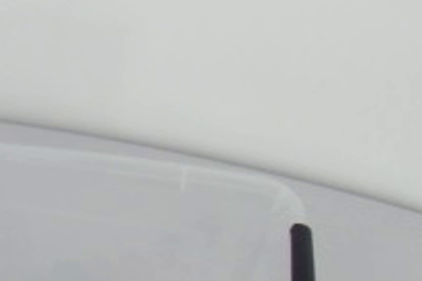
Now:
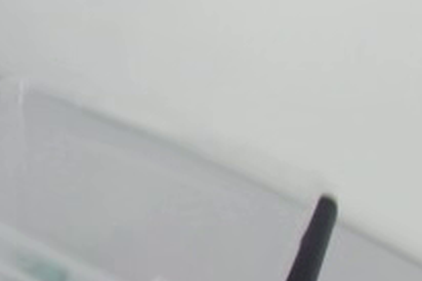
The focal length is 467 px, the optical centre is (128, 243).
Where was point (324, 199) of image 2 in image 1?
[297, 227]
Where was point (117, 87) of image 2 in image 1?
[6, 83]
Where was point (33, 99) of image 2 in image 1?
out of view
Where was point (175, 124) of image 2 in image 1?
[79, 108]
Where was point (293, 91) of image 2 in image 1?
[204, 46]
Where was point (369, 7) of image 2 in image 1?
out of view
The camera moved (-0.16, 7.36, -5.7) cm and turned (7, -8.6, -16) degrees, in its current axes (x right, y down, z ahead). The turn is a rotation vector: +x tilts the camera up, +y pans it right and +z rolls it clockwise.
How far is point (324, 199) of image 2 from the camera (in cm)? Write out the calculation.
Match in image 1: (297, 227)
Lens distortion: too large to triangulate
Estimated depth ≈ 26.3 cm
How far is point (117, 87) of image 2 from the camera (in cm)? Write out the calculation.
Match in image 1: (6, 83)
Lens distortion: too large to triangulate
Estimated depth ≈ 72.1 cm
